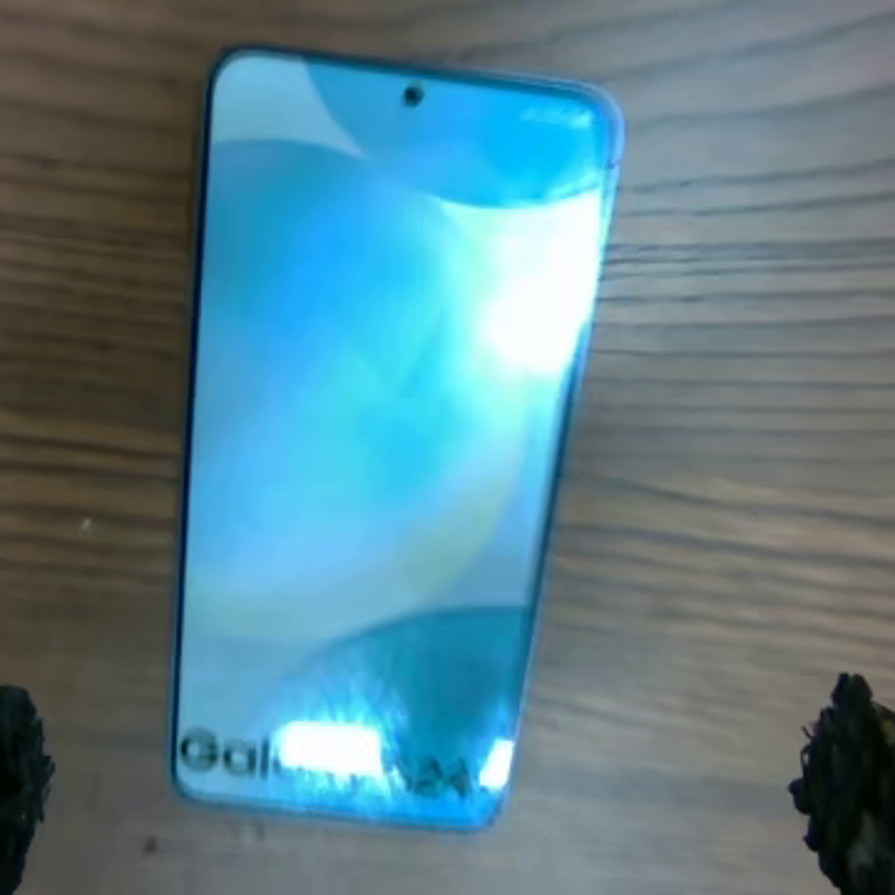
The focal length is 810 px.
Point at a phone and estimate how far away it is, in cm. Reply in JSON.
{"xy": [403, 190], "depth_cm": 14.6}
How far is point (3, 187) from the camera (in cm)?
15.8
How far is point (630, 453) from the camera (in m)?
0.17
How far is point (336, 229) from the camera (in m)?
0.15
